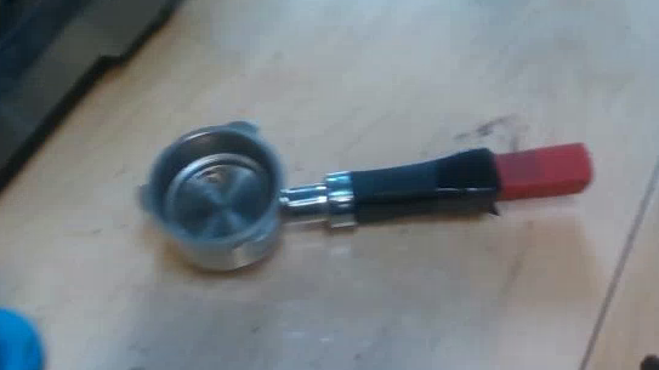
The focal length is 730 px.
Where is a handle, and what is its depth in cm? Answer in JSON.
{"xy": [459, 183], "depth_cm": 34.2}
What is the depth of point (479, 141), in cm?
38.8
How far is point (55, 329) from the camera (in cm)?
32.3
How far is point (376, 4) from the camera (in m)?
0.42
